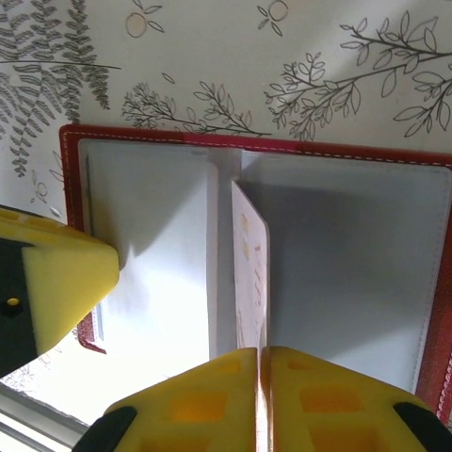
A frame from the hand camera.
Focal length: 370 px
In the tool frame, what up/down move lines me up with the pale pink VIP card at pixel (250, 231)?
2.9 cm up
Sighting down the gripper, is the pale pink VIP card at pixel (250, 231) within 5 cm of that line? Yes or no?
Yes
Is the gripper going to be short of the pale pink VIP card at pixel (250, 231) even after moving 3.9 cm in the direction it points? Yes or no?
No
